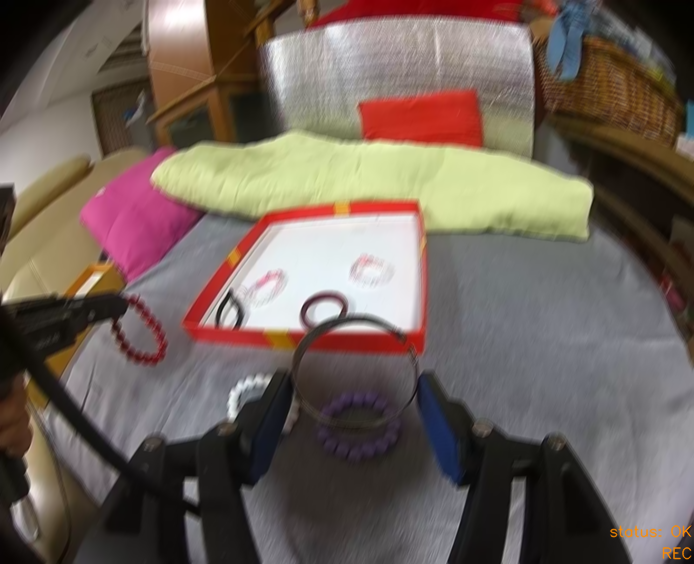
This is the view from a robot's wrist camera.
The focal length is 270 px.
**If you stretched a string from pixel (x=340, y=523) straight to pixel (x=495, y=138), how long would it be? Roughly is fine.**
About 40 inches.

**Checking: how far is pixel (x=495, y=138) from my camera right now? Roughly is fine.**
Roughly 27 inches.

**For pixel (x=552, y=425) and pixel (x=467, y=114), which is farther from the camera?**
That would be pixel (x=467, y=114).

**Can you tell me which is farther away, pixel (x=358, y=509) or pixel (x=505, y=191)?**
I think pixel (x=505, y=191).

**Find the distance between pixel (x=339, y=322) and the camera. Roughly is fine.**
Depth: 6 inches.

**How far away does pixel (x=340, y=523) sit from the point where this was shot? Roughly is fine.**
The depth is 5 inches.

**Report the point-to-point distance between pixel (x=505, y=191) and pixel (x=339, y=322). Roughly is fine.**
Just about 14 inches.

